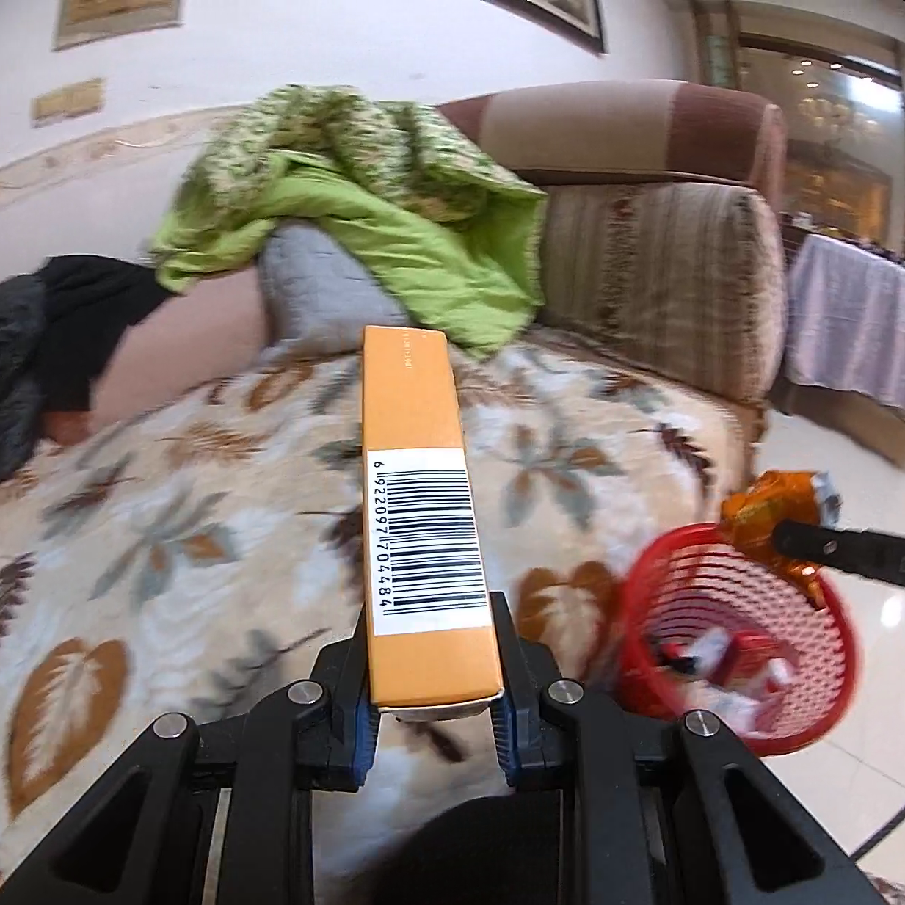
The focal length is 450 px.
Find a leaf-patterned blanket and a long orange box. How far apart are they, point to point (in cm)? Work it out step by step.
Leaf-patterned blanket: pixel (144, 529), depth ≈ 37.2 cm
Long orange box: pixel (420, 507), depth ≈ 9.5 cm
Gap across the image ≈ 28.2 cm
Depth gap = 37.2 − 9.5 = 27.7 cm
Distance = √(gap across the image² + depth gap²) = √(28.2² + 27.7²) = 39.5 cm
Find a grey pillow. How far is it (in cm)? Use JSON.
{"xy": [321, 287], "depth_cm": 68.8}
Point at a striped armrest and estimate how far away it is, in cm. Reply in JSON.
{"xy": [658, 280], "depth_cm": 58.4}
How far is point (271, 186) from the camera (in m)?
0.69
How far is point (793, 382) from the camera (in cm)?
134.2
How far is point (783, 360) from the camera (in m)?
1.38
